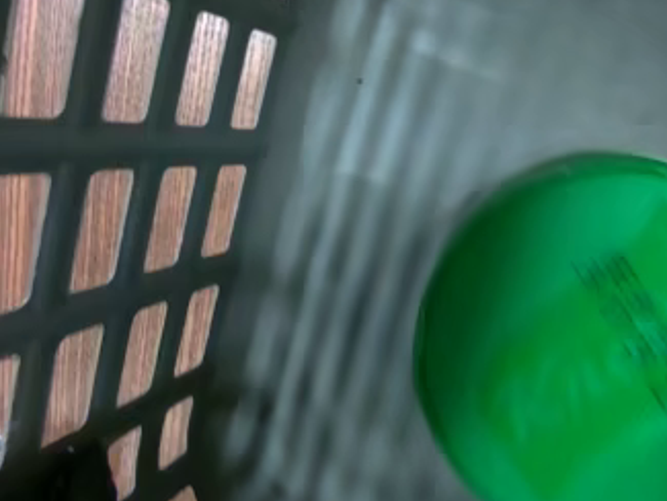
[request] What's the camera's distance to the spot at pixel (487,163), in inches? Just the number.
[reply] 7.3
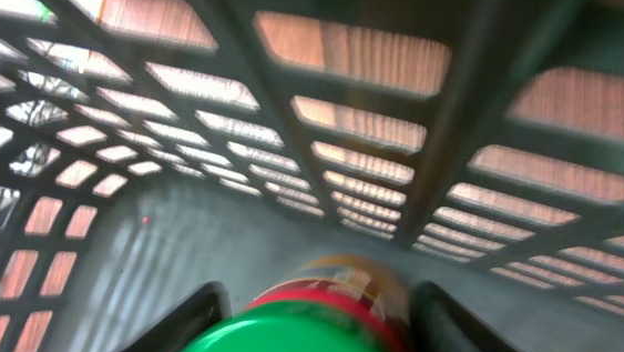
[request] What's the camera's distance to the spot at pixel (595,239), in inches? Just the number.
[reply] 3.4
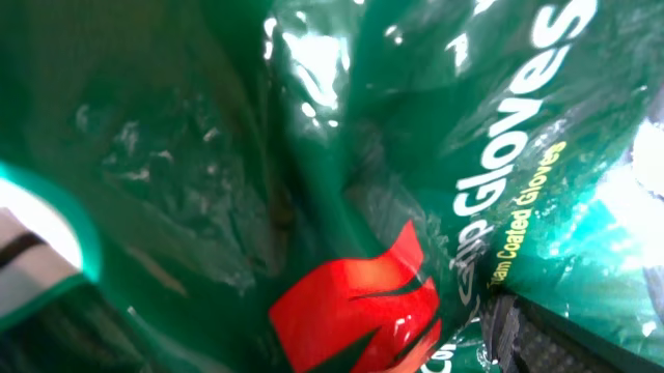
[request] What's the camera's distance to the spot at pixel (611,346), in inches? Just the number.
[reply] 2.5
